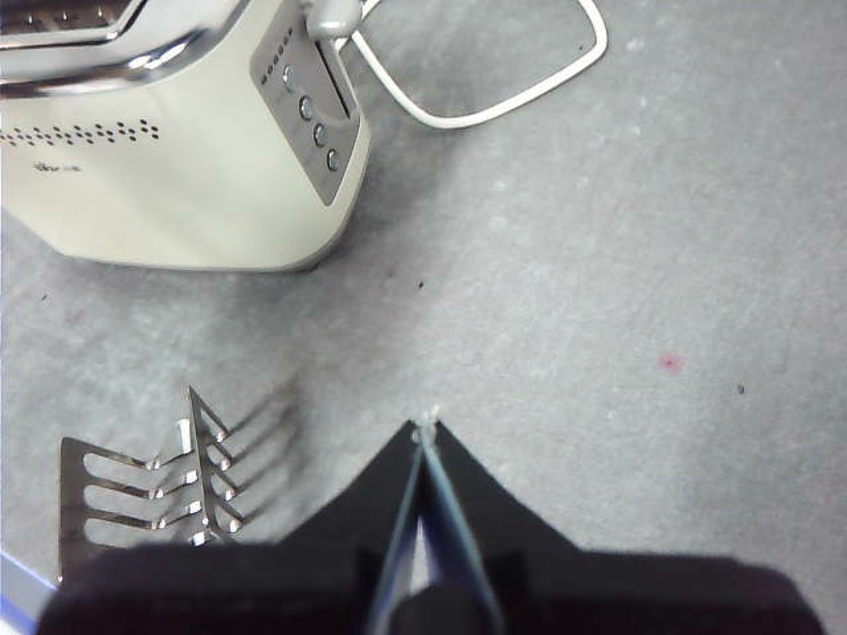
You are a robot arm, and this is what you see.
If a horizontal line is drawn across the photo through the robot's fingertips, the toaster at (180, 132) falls above it.
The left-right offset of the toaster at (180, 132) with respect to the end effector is 0.13 metres to the left.
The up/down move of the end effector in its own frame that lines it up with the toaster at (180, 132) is 0.05 metres up.
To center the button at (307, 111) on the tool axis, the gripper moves 0.07 metres to the left and 0.06 metres up.
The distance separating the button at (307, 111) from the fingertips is 0.27 metres.
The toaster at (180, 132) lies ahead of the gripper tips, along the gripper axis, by 0.20 metres.
